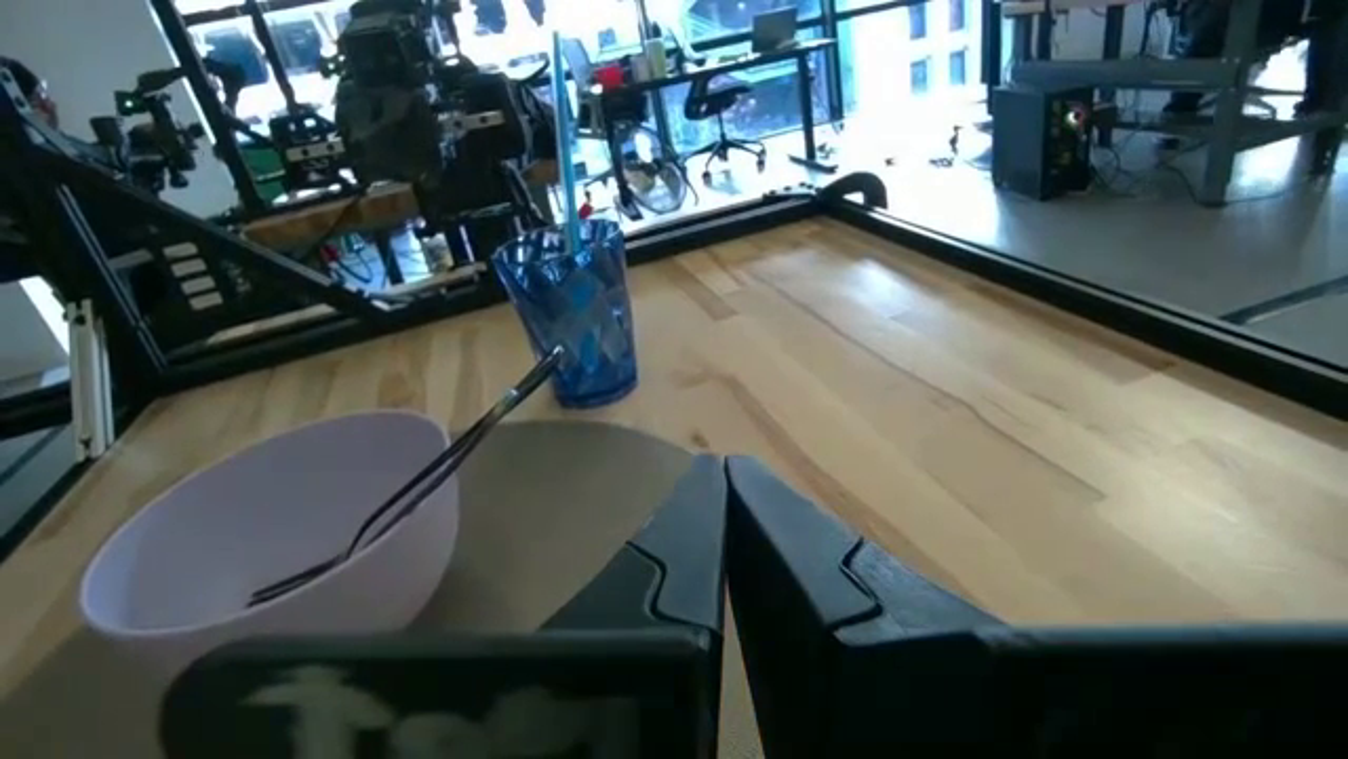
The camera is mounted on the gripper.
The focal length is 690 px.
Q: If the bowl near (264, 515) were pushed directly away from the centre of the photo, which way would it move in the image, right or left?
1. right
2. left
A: 2
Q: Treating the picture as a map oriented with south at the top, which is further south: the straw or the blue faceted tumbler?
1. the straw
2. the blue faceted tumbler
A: 1
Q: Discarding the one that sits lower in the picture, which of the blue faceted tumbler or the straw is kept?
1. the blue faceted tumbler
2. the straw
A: 2
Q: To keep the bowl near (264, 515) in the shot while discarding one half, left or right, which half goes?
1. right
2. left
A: 1
